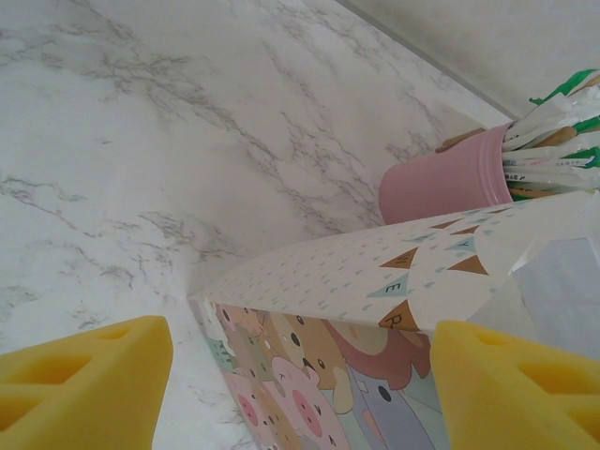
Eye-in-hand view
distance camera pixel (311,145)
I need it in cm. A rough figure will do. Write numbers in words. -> Forty-one centimetres
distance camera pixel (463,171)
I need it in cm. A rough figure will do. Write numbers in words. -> Thirty-six centimetres
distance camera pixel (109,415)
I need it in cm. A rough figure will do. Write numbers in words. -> Seven centimetres
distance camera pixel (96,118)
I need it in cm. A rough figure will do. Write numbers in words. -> Thirty centimetres
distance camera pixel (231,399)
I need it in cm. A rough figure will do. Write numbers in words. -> Thirty-three centimetres
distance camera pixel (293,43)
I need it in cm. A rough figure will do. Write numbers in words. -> Forty-two centimetres
